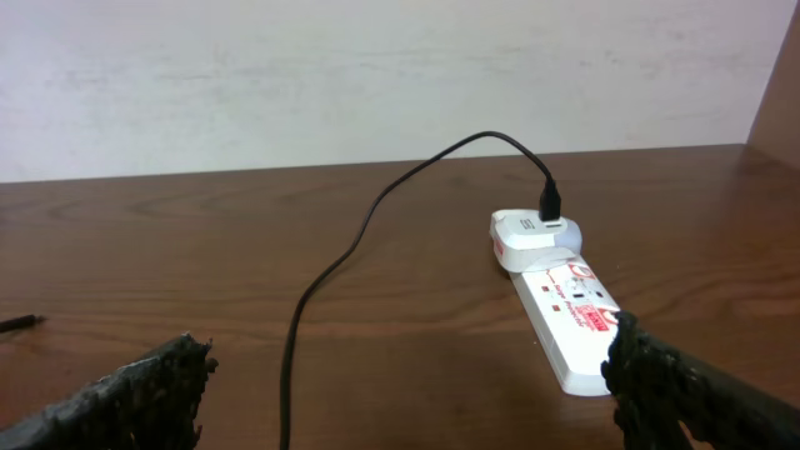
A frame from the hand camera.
<question>left or right of the gripper, the white adapter seen at x=568, y=301?
[A] right
[B] left</question>
<answer>A</answer>
<question>If the hand keeps moving straight where it points, how far until the fingertips are level with the white adapter seen at x=568, y=301?
[A] 187 millimeters
[B] 360 millimeters
[C] 97 millimeters</question>
<answer>A</answer>
